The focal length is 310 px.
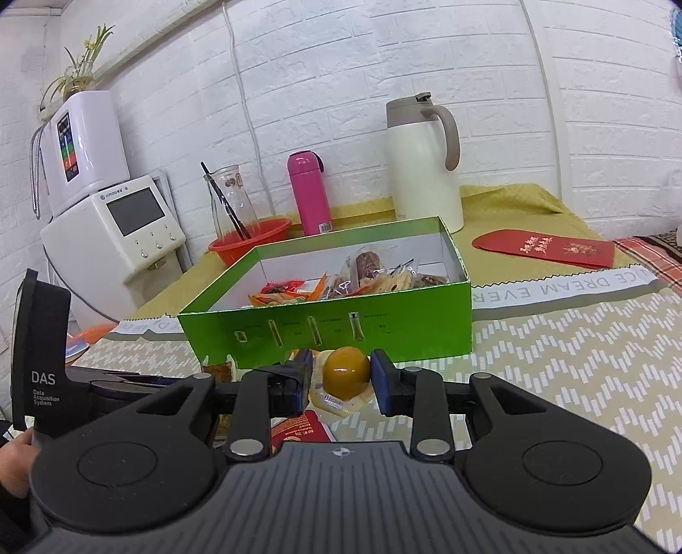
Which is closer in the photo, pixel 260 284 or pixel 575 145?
pixel 260 284

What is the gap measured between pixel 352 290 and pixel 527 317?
0.173 meters

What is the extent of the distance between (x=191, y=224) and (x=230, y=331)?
621mm

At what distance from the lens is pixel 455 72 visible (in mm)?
514

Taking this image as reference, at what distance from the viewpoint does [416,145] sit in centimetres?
49.6

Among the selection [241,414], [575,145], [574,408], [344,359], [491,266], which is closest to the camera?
[241,414]

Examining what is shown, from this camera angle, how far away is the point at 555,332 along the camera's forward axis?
0.771 ft

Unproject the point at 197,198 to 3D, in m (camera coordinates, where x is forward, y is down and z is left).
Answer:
(0.750, -0.204, 0.377)

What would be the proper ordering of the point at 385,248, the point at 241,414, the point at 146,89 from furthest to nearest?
1. the point at 146,89
2. the point at 385,248
3. the point at 241,414

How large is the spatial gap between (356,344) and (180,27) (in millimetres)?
874

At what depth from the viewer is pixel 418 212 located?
1.777 feet

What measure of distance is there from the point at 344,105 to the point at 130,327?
1.959 feet

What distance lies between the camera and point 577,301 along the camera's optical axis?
26.1cm

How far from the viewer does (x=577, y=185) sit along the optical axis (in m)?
0.540

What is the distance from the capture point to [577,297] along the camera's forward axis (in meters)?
0.268

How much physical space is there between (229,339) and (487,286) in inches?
11.16

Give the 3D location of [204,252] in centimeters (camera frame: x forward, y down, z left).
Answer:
(81.3, -6.6, 37.8)

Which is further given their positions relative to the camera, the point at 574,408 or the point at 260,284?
the point at 260,284

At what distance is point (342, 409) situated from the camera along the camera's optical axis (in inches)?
5.07

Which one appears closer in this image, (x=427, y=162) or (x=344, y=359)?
(x=344, y=359)

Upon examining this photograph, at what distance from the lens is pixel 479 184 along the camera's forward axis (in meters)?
0.602

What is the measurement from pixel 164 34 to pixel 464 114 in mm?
769

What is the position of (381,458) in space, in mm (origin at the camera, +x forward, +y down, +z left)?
(55, 36, -8)
